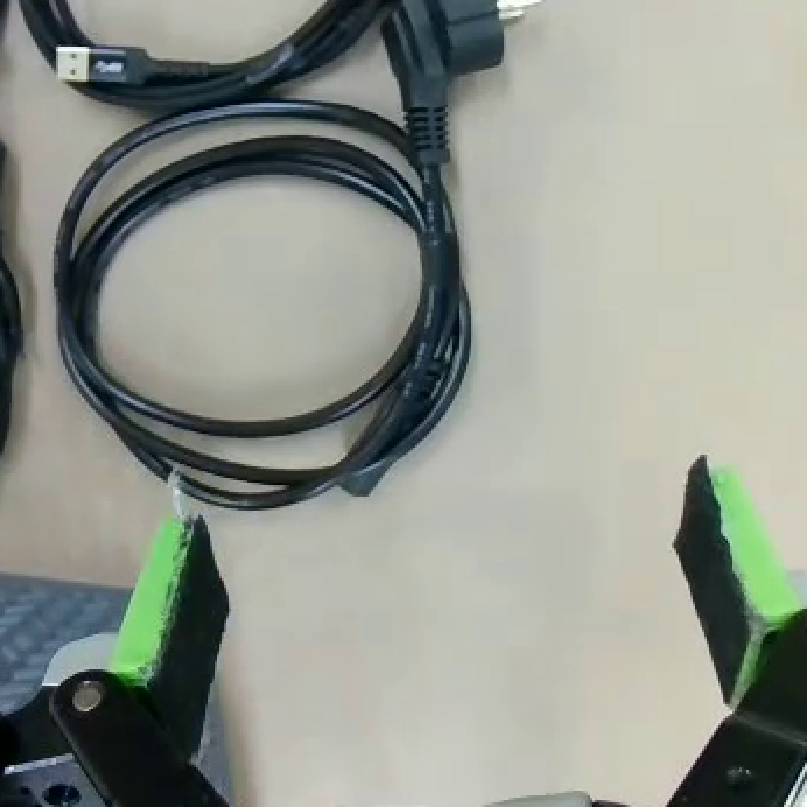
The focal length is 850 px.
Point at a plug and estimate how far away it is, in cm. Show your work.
Location: (444, 29)
Edge pixels: (386, 21), (470, 71)
Size in pixels = √((470 - 386)² + (71 - 21)²) = 98 px
Physical size ≈ 3.2 cm
Distance from the camera = focal length · physical size / size in pixels = 850 · 3.2 / 98 = 27.8 cm
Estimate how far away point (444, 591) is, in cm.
33.0
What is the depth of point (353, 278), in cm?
31.4
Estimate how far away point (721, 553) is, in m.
0.114
